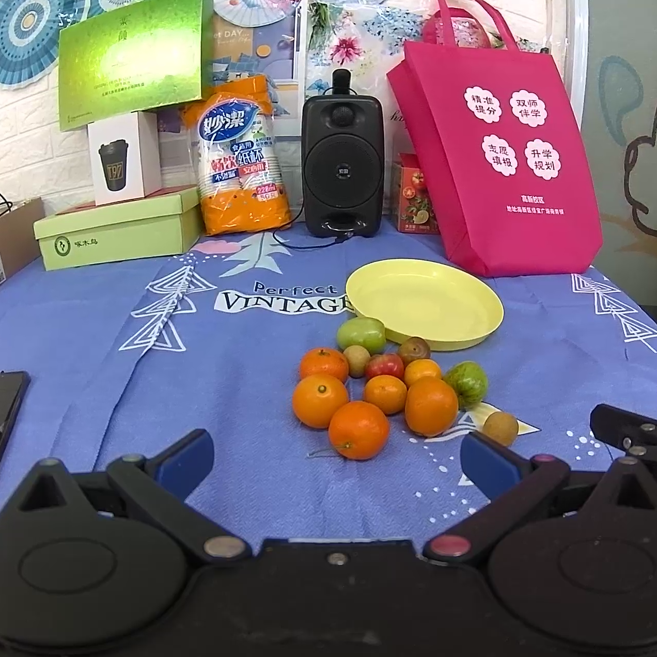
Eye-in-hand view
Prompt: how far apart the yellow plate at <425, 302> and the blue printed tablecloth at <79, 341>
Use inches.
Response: 16.6 in

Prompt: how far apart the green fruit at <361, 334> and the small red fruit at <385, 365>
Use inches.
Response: 2.1 in

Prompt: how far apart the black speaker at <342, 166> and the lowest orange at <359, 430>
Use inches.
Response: 18.5 in

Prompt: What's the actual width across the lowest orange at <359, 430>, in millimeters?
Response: 42 mm

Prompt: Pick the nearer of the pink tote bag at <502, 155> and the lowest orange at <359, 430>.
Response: The lowest orange

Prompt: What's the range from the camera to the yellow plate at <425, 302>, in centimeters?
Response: 46.9 cm

